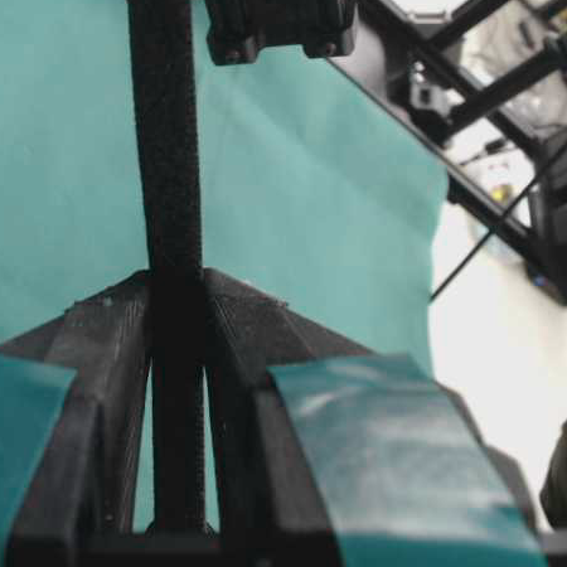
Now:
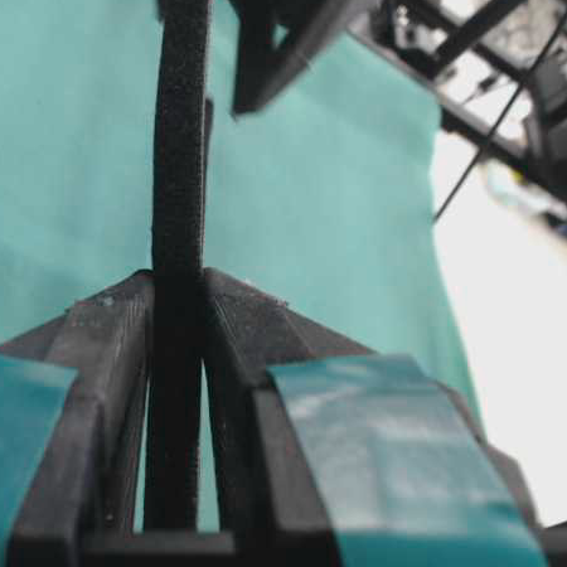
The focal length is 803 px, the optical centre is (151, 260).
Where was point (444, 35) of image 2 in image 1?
[459, 98]
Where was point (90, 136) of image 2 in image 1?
[82, 189]
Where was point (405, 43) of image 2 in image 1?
[419, 103]
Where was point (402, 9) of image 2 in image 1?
[419, 65]
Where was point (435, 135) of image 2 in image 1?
[440, 206]
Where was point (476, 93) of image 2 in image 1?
[482, 154]
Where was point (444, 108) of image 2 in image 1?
[452, 178]
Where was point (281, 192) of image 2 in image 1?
[277, 261]
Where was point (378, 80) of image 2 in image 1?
[388, 142]
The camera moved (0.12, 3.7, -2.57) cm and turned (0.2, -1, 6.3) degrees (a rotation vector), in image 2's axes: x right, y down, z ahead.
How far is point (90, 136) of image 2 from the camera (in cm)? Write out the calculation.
Same point in image 1: (82, 189)
Lens distortion: small
Without the rotation = (82, 189) rotated by (-0.2, 1, -6.3) degrees = (89, 199)
Parallax in y = 199 − 136 = 63 px
Pixels from centre = 199 − 260 = -61 px
Depth = (focal length × move down − pixels from centre × move ahead) ÷ parallax = (803 × 3.7 − (-61) × (-2.57)) ÷ 63 = (2971.1 − 156.77) ÷ 63 = 2814.33 ÷ 63 = 44.7 cm
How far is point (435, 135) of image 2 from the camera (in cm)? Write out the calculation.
Same point in image 1: (440, 206)
Lens distortion: small
Without the rotation = (440, 206) rotated by (-0.2, 1, -6.3) degrees = (448, 176)
Parallax in y = 176 − 135 = 41 px
Pixels from centre = 176 − 260 = -84 px
Depth = (focal length × move down − pixels from centre × move ahead) ÷ parallax = (803 × 3.7 − (-84) × (-2.57)) ÷ 41 = (2971.1 − 215.88) ÷ 41 = 2755.22 ÷ 41 = 67.2 cm
